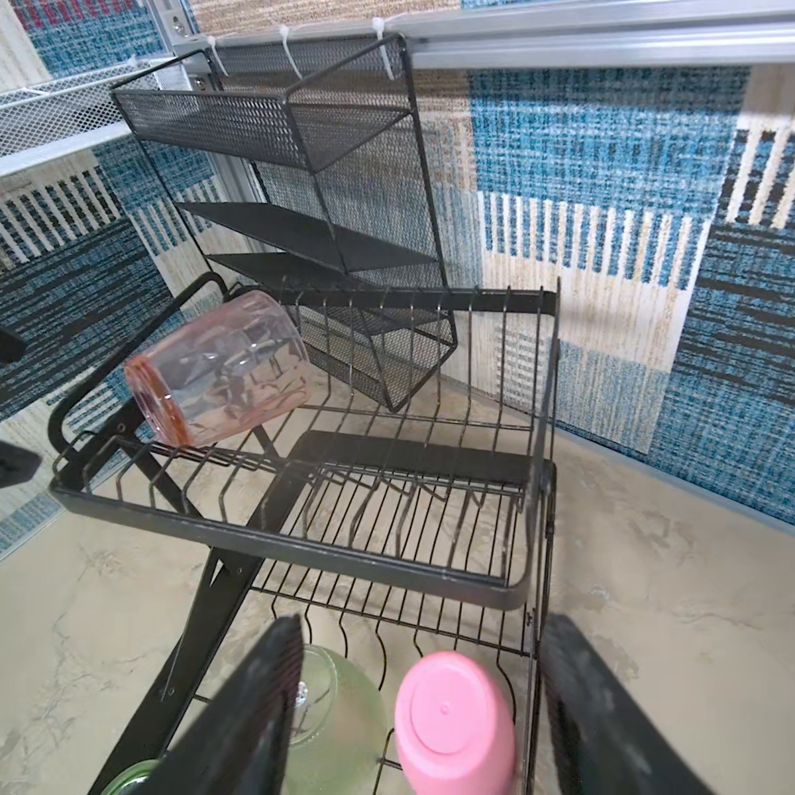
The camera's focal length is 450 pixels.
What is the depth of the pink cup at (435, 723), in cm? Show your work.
Actual size: about 6.5 cm
Opposite edges: (395, 723), (511, 723)
Size in the image = 511 - 395 = 116 px
Distance = focal length * actual size / size in the image = 450 * 6.5 / 116 = 25.2 cm
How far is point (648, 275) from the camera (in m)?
0.400
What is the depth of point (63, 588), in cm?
49.9
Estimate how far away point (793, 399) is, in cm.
38.1
